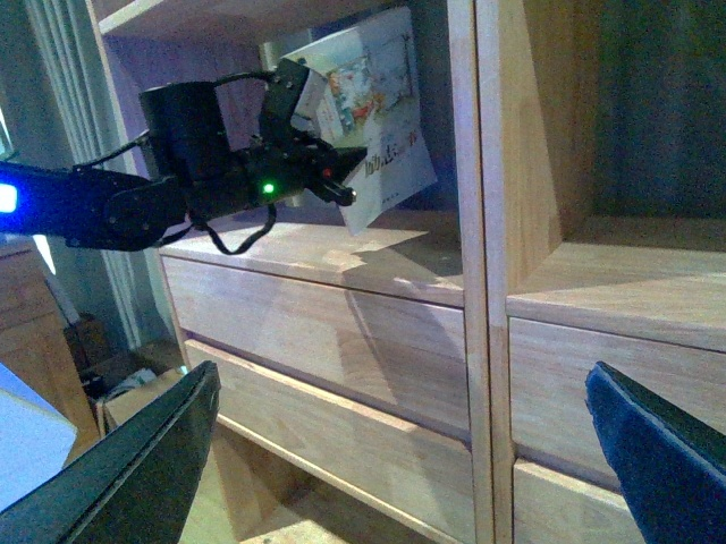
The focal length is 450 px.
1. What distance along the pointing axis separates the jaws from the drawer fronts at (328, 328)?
0.359m.
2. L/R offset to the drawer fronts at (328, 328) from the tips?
0.050m to the left.
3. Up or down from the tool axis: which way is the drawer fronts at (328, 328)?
Down.
